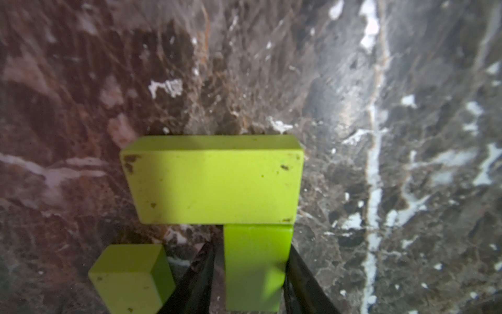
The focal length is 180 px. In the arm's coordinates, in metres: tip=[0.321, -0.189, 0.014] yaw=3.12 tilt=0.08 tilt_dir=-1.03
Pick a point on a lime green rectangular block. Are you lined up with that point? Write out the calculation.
Lime green rectangular block: at (257, 245)
Where the gripper would land: (246, 251)
Gap right in the image ≈ 0.005 m
Gap up in the image ≈ 0.020 m
Image right, in the arm's axes = (cos(yaw), sin(yaw)) = (cos(3.12), sin(3.12)) = (-1.000, 0.022)
Image up, in the arm's axes = (-sin(yaw), cos(yaw)) = (-0.022, -1.000)
Move = gap right * image right + gap up * image up = 0.005 * (-1.000, 0.022) + 0.020 * (-0.022, -1.000) = (-0.005, -0.020) m
Goal = tip + move = (0.321, -0.189) + (-0.005, -0.020) = (0.316, -0.209) m
Length of the move = sqrt((-0.005)^2 + (-0.020)^2) = 0.021 m
Lined up (within 0.02 m)? 0.021 >= 0.02, so no
